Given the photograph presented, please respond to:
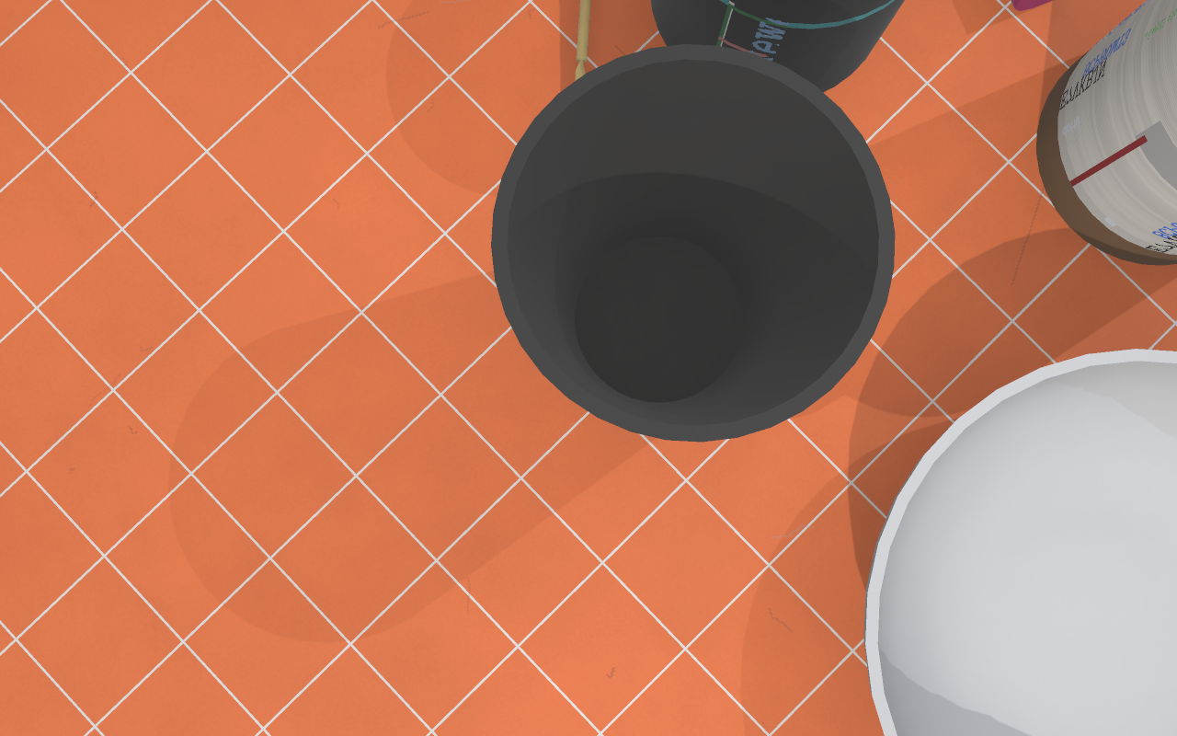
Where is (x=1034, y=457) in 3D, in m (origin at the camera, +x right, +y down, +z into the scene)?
(0.121, 0.024, 0.305)

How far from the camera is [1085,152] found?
29.3cm

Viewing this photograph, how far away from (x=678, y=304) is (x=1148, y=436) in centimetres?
13.1

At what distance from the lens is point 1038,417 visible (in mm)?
297

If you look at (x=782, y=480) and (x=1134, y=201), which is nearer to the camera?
(x=1134, y=201)

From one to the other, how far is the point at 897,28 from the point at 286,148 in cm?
17.9

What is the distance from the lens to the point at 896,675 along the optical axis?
11.37 inches

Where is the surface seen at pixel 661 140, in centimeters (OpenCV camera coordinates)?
(1.6, -5.0, 24.9)

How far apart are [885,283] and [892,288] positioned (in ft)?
0.373

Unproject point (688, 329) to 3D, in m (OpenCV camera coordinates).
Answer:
(0.028, -0.011, 0.313)

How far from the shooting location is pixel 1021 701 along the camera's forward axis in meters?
0.303

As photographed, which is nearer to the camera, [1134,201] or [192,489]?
[1134,201]

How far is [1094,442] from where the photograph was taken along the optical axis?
305 millimetres

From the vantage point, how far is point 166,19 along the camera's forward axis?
32.6 cm

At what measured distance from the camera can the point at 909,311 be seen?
317 mm

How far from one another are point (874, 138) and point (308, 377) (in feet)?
0.571

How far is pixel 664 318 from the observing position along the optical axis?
0.313m

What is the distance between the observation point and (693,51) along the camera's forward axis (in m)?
0.213

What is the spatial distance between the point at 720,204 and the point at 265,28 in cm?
14.6

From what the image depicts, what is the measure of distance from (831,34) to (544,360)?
11.9cm
